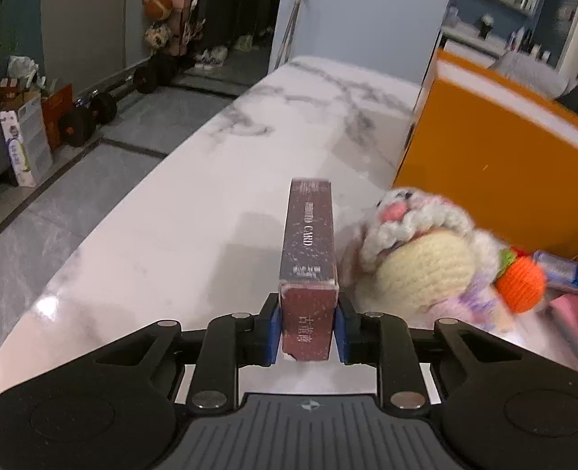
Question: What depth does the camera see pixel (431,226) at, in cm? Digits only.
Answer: 15.1

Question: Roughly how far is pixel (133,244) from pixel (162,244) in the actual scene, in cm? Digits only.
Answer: 2.0

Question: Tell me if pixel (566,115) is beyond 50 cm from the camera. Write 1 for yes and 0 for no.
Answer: 0

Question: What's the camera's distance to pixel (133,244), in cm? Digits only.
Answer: 20.1

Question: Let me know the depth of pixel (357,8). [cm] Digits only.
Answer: 126.5

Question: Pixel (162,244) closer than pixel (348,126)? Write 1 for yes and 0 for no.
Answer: 1

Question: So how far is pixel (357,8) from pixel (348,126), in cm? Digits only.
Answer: 134.0

